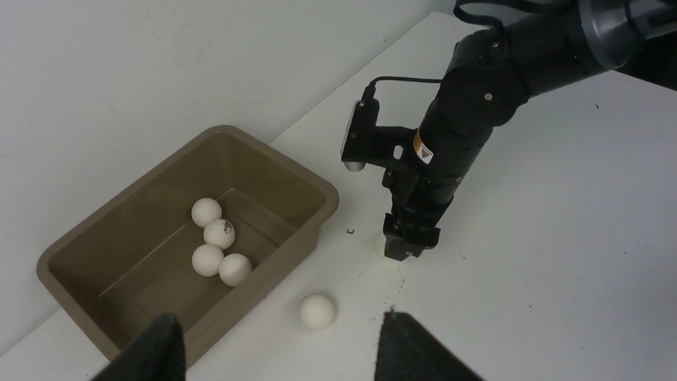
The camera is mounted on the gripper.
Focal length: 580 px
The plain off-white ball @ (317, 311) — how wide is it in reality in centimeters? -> About 3.8 centimeters, judging by the image.
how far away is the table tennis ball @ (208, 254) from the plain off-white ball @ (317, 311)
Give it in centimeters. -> Estimated: 15.3 centimeters.
